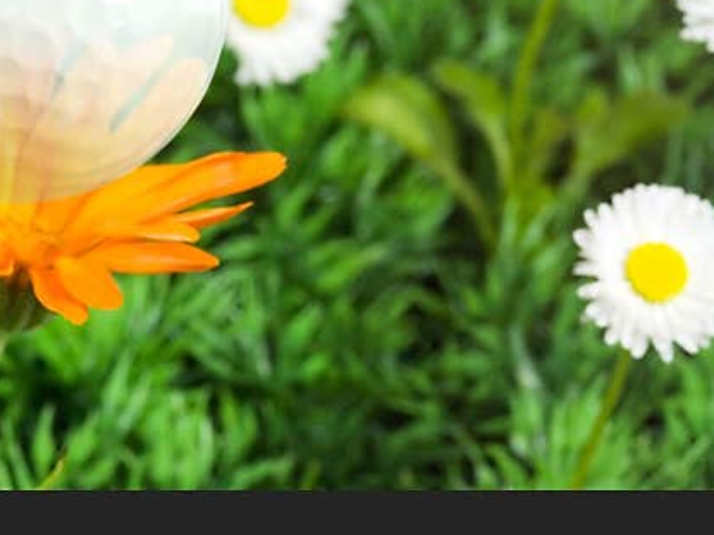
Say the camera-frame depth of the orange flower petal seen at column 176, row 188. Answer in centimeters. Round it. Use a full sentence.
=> The orange flower petal seen at column 176, row 188 lies at roughly 29cm from the camera.
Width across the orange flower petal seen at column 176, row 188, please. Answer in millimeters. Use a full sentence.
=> The orange flower petal seen at column 176, row 188 measures 5mm across.
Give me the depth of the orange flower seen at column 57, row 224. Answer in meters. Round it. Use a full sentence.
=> The camera sees the orange flower seen at column 57, row 224 at a depth of 0.28m.
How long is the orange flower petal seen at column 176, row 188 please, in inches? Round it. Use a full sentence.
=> Based on the photo, the length of the orange flower petal seen at column 176, row 188 is estimated at 1in.
